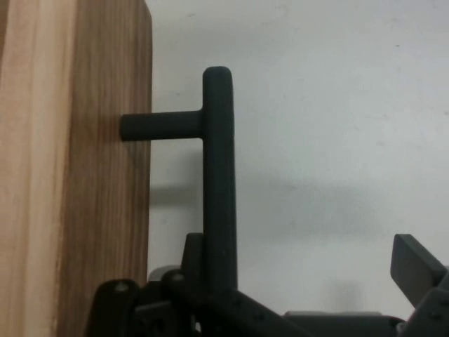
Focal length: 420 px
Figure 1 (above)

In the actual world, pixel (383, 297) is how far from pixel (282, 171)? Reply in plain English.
Around 3.7 inches.

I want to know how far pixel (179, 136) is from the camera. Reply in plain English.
Approximately 7.6 inches.

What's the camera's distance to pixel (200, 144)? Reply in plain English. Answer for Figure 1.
Approximately 11.1 inches.

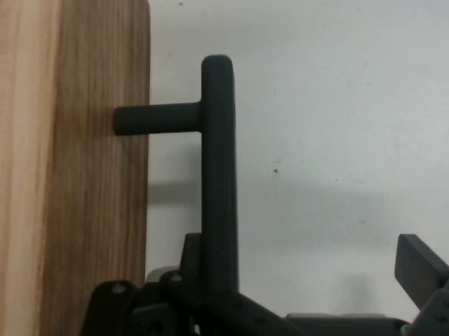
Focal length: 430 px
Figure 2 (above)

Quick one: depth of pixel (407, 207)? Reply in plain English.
Maybe 9.6 inches.

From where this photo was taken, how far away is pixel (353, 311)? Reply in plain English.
Approximately 9.3 inches.

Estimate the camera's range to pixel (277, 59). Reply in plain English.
Close to 10.9 inches.

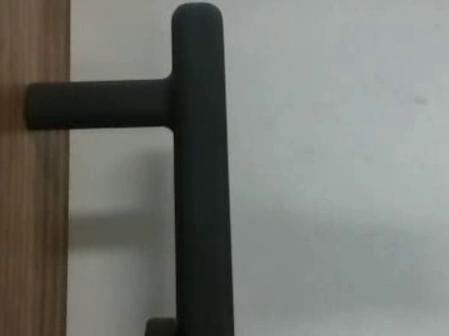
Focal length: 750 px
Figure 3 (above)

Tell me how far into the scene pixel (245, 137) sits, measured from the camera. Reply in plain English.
Pixel (245, 137) sits about 11.2 inches away.

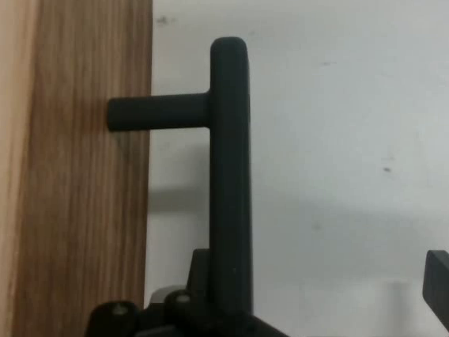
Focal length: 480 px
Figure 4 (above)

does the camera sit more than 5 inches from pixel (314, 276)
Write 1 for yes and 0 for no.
1

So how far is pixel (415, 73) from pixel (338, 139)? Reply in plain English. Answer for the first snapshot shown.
2.6 inches

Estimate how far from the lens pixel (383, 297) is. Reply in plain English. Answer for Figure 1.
Roughly 9.7 inches from the viewpoint.

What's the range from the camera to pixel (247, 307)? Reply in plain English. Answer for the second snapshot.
Close to 4.2 inches.

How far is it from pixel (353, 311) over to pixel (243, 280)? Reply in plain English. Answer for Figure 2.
roughly 2.4 inches

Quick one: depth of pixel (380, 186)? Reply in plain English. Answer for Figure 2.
Depth: 9.8 inches.

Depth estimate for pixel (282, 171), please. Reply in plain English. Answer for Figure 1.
About 10.6 inches.

